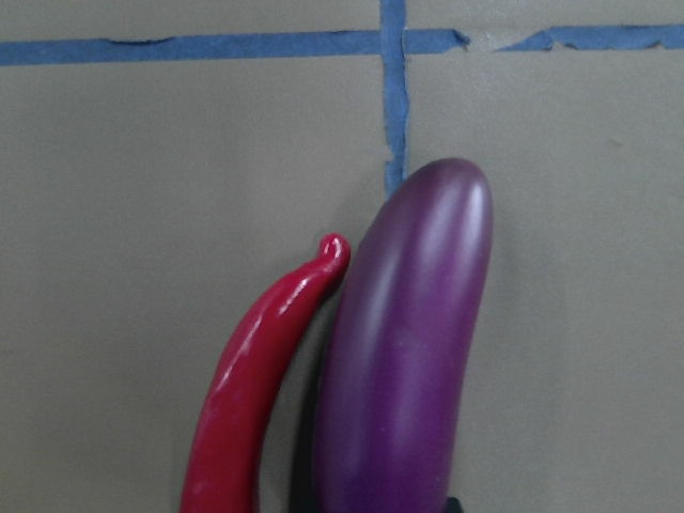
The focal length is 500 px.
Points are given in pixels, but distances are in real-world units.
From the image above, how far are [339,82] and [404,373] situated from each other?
115 millimetres

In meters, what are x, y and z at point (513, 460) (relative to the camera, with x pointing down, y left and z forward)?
(0.068, -0.058, 0.168)

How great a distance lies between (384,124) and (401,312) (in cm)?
8.4

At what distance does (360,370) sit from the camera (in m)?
0.130

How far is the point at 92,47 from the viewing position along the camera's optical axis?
191 millimetres

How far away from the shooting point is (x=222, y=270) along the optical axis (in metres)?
0.179

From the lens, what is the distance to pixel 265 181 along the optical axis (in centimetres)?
18.3

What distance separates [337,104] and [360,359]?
0.333ft

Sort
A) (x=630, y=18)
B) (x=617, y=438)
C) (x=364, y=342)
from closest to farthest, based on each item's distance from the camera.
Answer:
(x=364, y=342)
(x=617, y=438)
(x=630, y=18)

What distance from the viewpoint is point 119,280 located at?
0.179 m

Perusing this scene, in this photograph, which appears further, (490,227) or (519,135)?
(519,135)

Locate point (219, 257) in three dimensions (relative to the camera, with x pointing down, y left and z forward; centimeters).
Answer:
(-0.1, 4.4, 17.9)

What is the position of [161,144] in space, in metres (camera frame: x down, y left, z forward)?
(-0.043, 0.067, 0.186)

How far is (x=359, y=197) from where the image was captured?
7.14 inches

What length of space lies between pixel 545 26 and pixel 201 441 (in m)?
0.191

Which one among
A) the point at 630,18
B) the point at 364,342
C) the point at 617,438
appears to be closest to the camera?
the point at 364,342

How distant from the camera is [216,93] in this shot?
188 mm

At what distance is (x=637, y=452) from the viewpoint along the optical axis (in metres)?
0.167

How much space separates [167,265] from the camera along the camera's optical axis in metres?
0.179

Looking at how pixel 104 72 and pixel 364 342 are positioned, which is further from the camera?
pixel 104 72

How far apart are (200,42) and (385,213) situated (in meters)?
0.105

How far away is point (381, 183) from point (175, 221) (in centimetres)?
7.6

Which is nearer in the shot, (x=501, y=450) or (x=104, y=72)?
(x=501, y=450)
